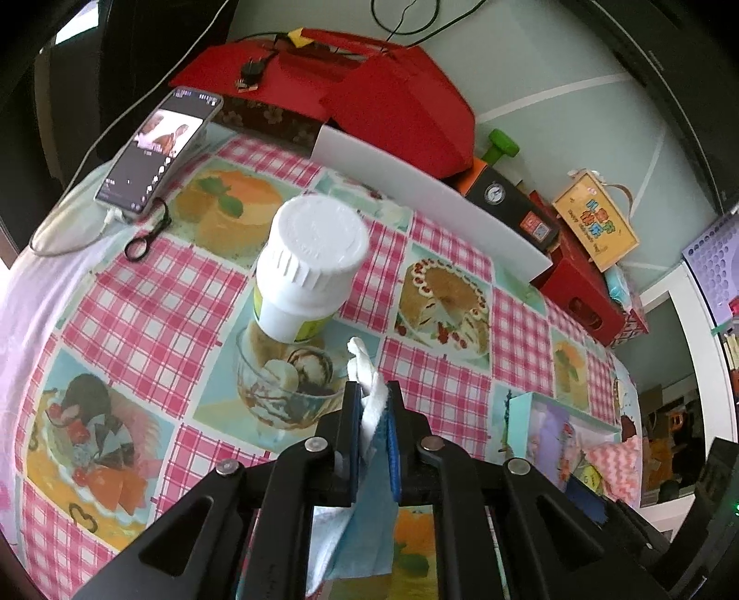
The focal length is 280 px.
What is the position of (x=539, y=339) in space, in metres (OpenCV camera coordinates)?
(0.226, 0.030, 0.326)

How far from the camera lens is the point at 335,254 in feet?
0.416

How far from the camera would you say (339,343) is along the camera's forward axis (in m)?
0.219

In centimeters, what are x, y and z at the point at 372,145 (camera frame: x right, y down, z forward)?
(0.5, -22.4, 32.1)

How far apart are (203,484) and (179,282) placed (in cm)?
17.9

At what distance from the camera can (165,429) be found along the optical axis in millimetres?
137

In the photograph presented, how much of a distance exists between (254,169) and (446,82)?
41.3 cm

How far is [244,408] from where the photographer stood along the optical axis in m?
0.168

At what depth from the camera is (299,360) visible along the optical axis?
0.201 meters

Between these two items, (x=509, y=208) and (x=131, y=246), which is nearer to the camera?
(x=131, y=246)

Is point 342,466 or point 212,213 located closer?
point 342,466

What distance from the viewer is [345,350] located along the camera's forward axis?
0.715 feet

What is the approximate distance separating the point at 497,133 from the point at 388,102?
327 millimetres

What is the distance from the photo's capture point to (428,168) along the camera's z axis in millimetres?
329

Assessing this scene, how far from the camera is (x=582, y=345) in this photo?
1.240 feet

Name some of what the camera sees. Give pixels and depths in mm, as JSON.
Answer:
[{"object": "blue face mask", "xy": [365, 521], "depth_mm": 78}, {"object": "white board", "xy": [429, 194], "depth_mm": 347}, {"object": "phone", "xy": [160, 148], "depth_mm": 183}, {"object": "white-capped bottle", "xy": [307, 272], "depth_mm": 121}]

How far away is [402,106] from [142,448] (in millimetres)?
414

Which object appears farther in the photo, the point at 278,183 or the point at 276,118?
the point at 276,118
